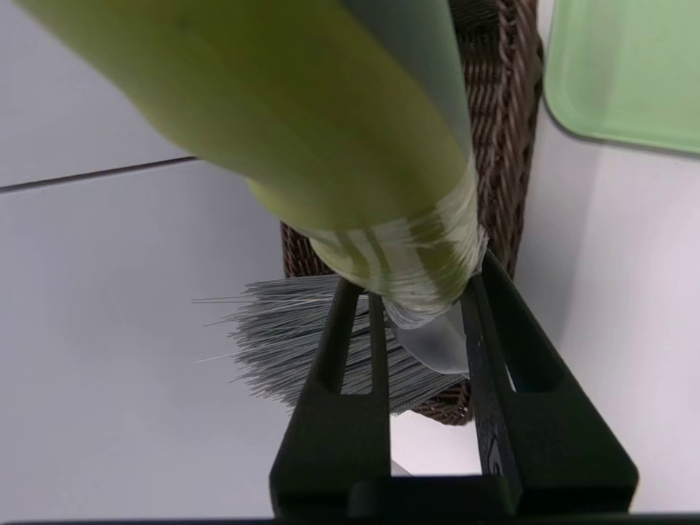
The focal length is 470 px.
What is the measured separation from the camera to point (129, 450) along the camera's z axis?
1.288ft

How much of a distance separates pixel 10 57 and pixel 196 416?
294 mm

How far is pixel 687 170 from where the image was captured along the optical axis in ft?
0.853

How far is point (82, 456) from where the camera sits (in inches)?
14.70

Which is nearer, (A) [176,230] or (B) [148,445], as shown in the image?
(A) [176,230]

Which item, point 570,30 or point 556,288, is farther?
point 556,288

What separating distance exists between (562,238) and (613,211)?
0.136 feet

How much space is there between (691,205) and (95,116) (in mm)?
370

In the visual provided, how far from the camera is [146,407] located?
388mm

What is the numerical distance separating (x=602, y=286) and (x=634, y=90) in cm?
13.1

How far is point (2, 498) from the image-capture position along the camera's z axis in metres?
0.355

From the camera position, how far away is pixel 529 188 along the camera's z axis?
33.9 centimetres

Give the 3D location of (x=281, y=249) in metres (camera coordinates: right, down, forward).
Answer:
(-0.057, -0.011, 0.408)

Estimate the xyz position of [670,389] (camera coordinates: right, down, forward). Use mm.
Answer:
(219, 86, 302)

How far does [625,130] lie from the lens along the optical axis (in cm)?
27.4

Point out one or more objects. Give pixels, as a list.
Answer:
- brush (327, 130)

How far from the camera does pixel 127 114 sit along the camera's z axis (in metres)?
0.316

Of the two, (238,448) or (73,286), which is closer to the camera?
(73,286)
